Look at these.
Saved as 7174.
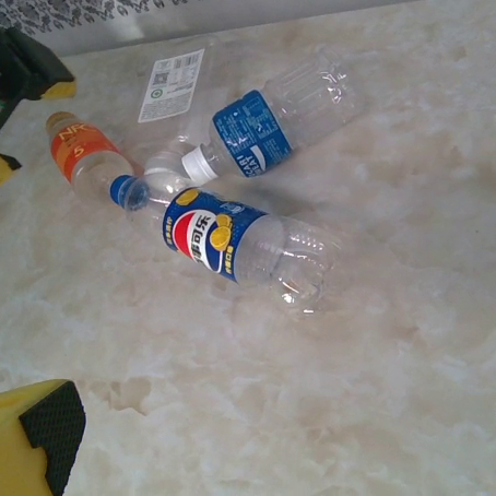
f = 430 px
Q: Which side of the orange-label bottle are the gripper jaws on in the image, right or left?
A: Right.
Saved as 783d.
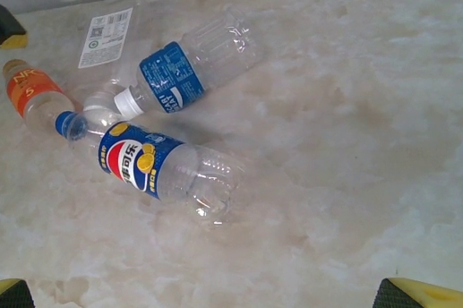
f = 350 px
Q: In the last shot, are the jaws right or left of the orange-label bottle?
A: Right.
